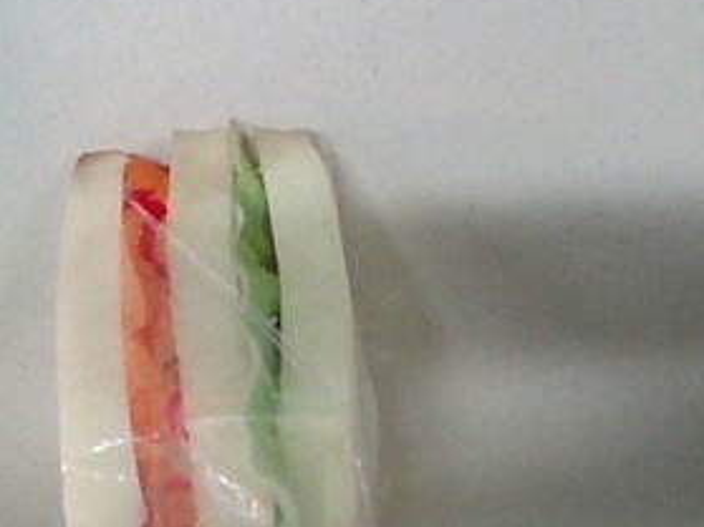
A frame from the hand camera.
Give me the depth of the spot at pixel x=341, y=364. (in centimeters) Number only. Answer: 14.2
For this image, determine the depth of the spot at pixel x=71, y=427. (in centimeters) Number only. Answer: 13.4
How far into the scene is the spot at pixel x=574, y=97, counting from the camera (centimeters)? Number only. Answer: 18.1
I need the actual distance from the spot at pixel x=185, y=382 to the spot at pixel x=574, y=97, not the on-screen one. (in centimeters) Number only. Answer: 9.2
